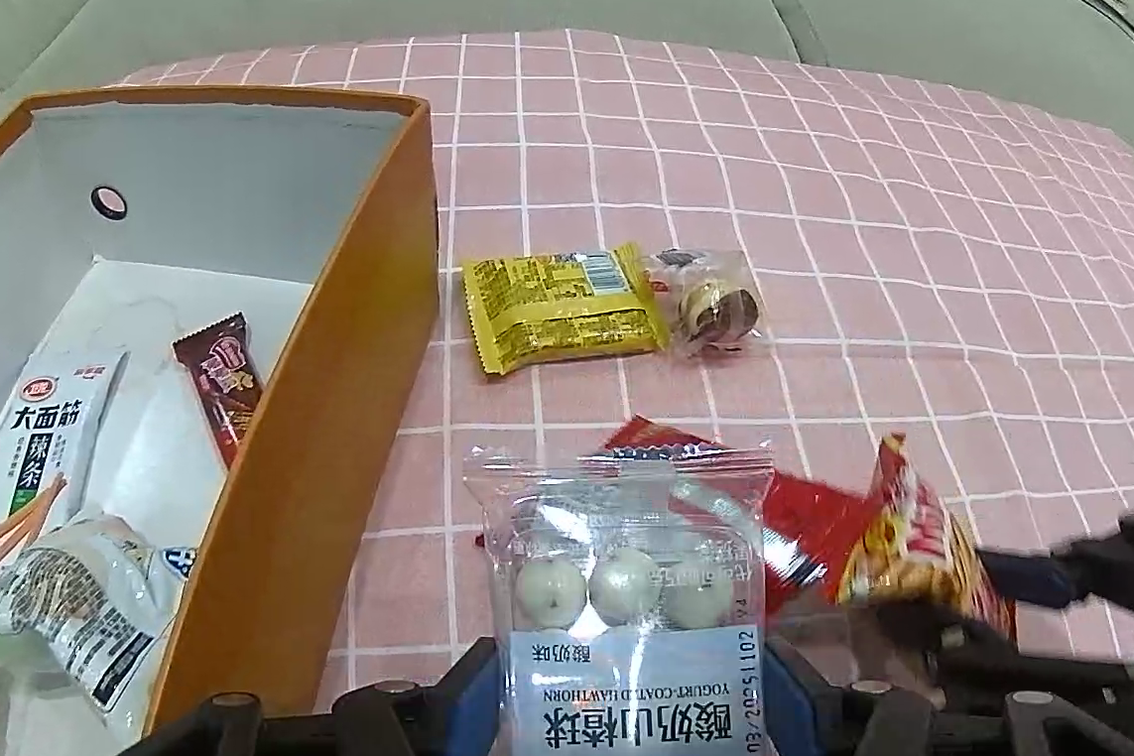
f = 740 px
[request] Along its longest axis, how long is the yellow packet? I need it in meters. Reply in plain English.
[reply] Roughly 0.08 m.
